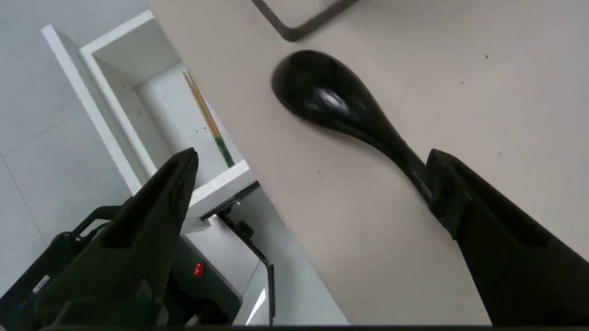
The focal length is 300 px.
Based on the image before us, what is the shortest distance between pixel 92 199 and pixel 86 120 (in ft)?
0.874

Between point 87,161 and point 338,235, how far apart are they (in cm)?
108.3

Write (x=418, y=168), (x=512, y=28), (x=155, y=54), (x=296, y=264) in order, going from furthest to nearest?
1. (x=296, y=264)
2. (x=155, y=54)
3. (x=512, y=28)
4. (x=418, y=168)

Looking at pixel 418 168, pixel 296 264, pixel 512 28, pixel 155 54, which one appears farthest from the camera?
pixel 296 264

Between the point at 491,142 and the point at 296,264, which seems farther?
the point at 296,264

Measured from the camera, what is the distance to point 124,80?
0.568 meters

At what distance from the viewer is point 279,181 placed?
16.3 cm

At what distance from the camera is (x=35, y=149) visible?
101.2cm

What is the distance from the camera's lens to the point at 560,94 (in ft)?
0.561

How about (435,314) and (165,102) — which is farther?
(165,102)

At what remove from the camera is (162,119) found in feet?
1.995

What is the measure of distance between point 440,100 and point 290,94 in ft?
0.287

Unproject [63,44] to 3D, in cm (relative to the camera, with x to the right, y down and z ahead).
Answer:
(-34.9, -18.8, 45.4)

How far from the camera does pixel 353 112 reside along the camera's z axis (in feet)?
0.465

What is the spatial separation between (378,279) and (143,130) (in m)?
0.479

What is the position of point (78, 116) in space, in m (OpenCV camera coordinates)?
(-0.722, -0.170, 1.005)

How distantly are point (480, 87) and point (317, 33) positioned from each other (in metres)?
0.101

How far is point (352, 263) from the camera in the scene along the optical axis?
0.509 ft

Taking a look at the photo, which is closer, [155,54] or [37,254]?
[155,54]

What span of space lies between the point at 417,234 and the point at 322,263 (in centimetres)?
5.3

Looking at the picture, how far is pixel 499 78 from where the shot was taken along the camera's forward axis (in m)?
0.172

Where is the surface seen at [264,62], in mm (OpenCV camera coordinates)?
(-16, -60, 174)

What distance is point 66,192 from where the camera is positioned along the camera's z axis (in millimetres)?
980
